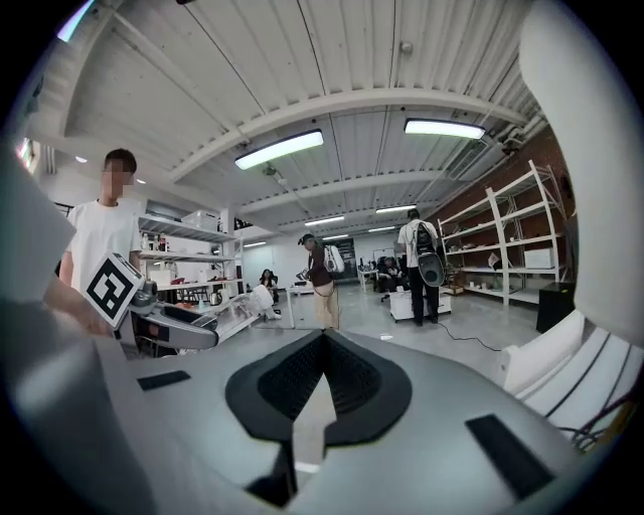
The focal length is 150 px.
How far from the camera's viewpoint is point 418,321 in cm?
197.9

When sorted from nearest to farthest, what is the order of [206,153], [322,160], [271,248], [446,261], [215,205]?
[206,153] < [322,160] < [215,205] < [446,261] < [271,248]

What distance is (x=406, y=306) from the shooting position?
2224 mm

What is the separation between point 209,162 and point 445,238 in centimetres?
537.2

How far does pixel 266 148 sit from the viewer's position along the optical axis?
1.537 metres

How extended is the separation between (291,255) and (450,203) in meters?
5.538

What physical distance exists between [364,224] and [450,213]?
9.438 ft

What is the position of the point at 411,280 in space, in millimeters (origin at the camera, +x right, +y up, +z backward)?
(1303, -361, -2124)

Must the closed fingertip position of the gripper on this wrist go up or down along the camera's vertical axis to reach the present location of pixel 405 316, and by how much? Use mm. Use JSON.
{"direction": "down", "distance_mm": 920}

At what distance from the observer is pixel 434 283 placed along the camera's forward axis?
5.684 ft

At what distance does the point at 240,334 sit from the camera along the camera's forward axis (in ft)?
7.830

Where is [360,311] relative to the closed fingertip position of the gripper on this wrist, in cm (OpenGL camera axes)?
(78.7, -116.4, -310.4)

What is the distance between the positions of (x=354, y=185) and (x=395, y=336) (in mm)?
2921

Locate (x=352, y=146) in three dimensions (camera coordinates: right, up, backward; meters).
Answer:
(0.437, 1.776, -2.113)

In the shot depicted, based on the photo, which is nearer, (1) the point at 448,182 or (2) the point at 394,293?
(2) the point at 394,293

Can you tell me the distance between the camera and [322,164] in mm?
2527

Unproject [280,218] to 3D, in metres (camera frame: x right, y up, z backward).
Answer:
(-1.530, 1.277, -4.934)

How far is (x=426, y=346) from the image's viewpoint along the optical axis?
1.401 m

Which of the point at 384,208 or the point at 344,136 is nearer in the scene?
the point at 344,136

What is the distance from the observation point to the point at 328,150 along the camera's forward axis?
2.174 meters

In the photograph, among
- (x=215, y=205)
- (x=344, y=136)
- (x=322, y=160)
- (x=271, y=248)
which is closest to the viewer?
(x=344, y=136)

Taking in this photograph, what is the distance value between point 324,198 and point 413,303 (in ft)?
10.560

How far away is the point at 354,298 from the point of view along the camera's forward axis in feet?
15.348

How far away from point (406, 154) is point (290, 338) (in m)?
3.780

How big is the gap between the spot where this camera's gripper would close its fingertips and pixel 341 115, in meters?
2.339

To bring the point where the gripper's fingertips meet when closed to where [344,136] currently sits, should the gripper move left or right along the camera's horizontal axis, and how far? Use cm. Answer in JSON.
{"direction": "right", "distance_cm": 29.0}

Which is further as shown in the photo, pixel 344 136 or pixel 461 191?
pixel 461 191
